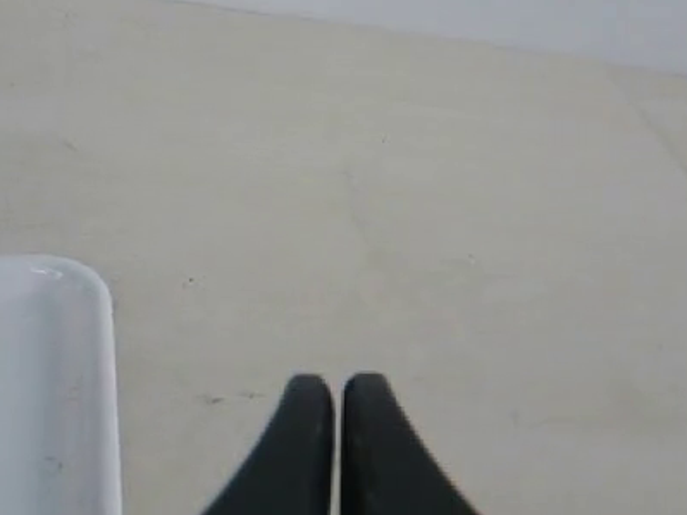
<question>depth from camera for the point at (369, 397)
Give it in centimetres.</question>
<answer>10.8cm</answer>
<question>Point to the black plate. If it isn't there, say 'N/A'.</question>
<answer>N/A</answer>
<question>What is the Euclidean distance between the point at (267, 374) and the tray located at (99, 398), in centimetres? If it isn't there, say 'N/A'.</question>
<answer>7.0cm</answer>
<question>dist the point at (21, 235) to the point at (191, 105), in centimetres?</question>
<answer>16.3cm</answer>
